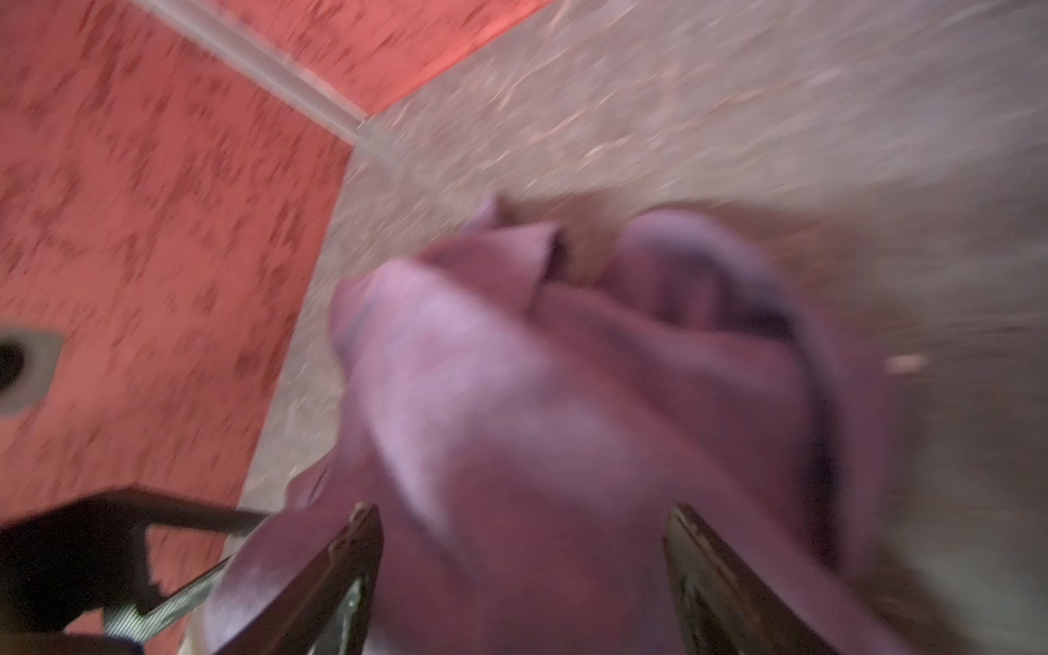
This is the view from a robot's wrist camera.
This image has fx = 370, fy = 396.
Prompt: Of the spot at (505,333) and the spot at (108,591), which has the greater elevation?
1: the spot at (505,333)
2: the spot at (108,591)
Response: 2

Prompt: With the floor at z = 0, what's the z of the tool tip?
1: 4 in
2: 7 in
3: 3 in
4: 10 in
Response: 1

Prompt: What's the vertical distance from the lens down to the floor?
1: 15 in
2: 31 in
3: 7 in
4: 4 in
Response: 3

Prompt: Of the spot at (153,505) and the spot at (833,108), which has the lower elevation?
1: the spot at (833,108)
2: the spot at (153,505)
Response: 1

